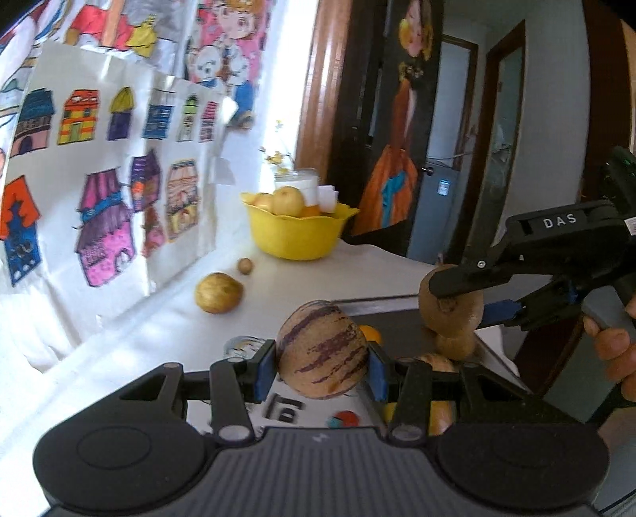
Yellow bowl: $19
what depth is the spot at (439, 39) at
107.6 centimetres.
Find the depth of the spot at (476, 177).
207.0 centimetres.
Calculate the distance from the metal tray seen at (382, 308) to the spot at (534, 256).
28.9 centimetres.
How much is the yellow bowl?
The yellow bowl costs $19.
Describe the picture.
Black gripper jaws hold a round, purple-striped object over a white-covered table with a yellow bowl and a metal tray, while a second gripper holds a brownish round object on the right.
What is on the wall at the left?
It is a white sheet with colourful pictures of little houses.
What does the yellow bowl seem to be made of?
Shiny plastic.
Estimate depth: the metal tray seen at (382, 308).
41.5 centimetres.
